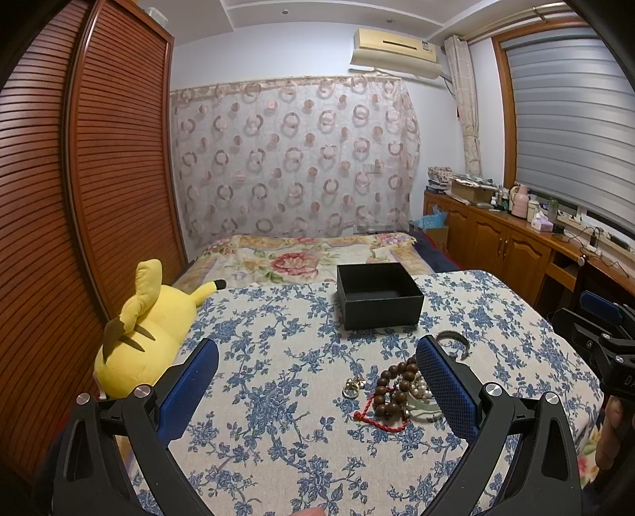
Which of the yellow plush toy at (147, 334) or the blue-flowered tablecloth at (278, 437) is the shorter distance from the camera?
That would be the blue-flowered tablecloth.
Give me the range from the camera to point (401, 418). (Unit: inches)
That's 9.1 inches.
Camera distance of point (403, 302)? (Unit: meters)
0.357 meters, roughly.
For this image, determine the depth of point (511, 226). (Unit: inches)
Point (511, 226) sits about 46.4 inches away.
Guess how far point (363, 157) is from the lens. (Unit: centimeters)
I'd estimate 203.9 centimeters.
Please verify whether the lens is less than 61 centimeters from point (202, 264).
no
